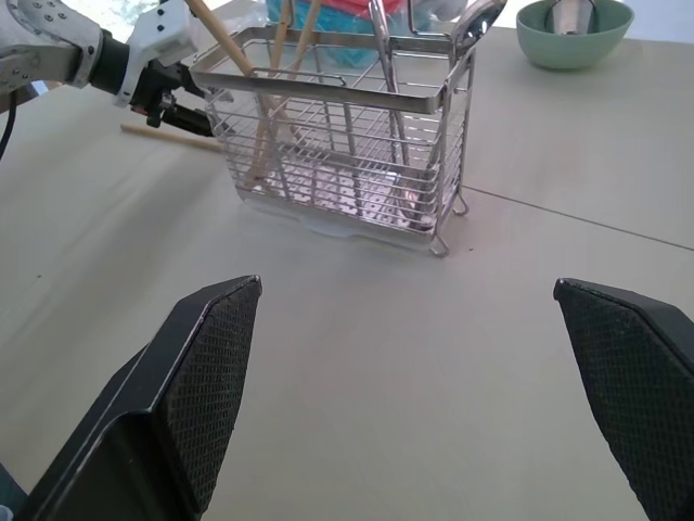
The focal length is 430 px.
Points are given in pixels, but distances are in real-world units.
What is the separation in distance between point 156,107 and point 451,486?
401 millimetres

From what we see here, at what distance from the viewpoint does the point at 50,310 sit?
1.194ft

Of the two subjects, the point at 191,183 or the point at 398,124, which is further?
the point at 191,183

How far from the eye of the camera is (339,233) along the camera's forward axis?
0.383 metres

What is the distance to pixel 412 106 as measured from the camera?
264 millimetres

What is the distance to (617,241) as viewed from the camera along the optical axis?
336mm

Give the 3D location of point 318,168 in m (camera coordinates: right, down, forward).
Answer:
(-0.021, -0.081, 0.380)

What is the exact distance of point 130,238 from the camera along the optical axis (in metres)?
0.417

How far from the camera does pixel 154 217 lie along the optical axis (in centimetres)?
43.4

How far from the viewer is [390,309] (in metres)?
0.319

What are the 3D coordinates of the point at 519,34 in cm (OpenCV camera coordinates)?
(21.8, -27.8, 52.0)

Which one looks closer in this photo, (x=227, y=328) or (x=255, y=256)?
(x=227, y=328)

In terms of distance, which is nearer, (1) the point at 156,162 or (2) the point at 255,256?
(2) the point at 255,256

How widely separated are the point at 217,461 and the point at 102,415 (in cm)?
2.3

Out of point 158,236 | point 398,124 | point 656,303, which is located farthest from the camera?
point 158,236

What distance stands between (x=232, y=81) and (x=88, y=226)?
25.0 cm

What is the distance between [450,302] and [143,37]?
342 mm

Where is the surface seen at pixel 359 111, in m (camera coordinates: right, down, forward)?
(0.013, -0.109, 0.313)

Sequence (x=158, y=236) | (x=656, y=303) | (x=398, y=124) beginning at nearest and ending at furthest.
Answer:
(x=656, y=303), (x=398, y=124), (x=158, y=236)

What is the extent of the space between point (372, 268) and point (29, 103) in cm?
64.5

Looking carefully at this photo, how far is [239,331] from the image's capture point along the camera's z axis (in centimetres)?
8.6

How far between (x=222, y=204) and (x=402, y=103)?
9.32 inches

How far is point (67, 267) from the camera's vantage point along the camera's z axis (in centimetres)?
39.9
